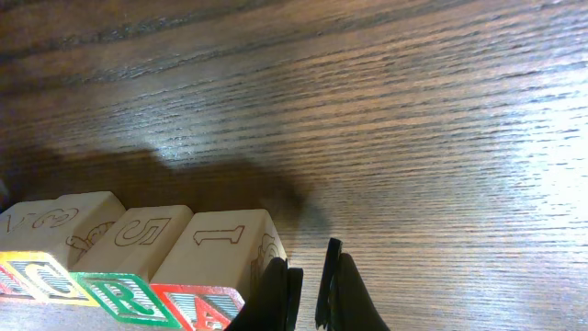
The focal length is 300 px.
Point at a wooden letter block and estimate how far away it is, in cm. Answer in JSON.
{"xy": [48, 244], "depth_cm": 9.4}
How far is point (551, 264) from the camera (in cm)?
8.9
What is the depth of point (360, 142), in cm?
8.0
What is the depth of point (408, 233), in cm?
9.4
